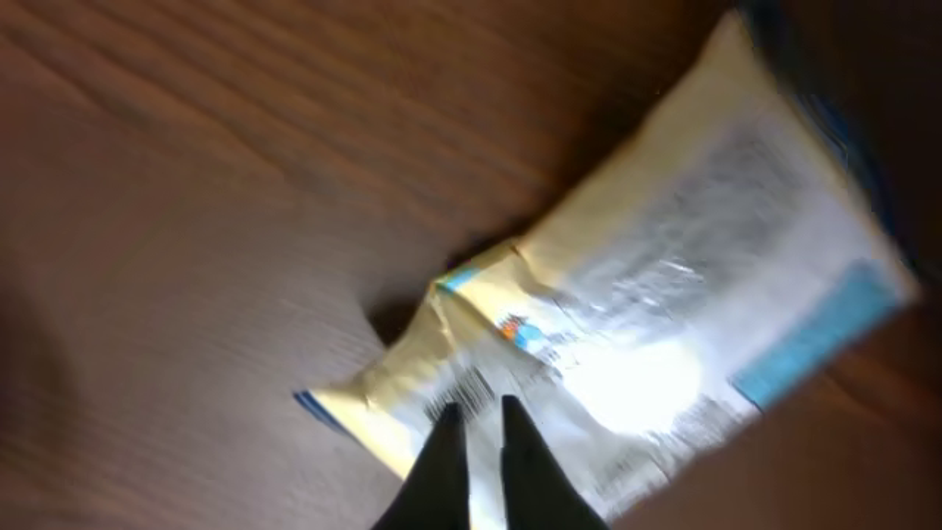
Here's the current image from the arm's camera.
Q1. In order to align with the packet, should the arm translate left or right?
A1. Right

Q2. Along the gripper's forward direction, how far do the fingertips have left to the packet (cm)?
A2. About 8.4 centimetres

